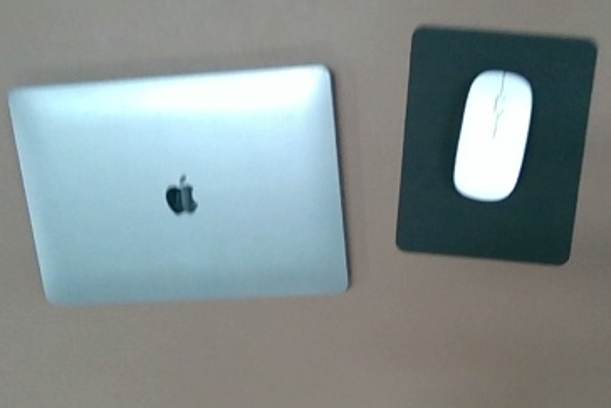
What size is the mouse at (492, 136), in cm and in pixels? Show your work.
True size ≈ 11.5 cm
Opposite edges: (481, 200), (505, 71)
Size in the image = sqrt((505 - 481)^2 + (200 - 71)^2) = 131 px
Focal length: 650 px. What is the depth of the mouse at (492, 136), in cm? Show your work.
Distance from the camera = focal length * true size / size in the image = 650 * 11.5 / 131 = 57.1 cm
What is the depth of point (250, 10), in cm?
58.4
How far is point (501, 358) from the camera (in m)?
0.64
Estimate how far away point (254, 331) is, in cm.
64.9
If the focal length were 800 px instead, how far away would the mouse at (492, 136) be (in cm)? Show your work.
Distance from the camera = focal length * true size / size in the image = 800 * 11.5 / 131 = 70.2 cm
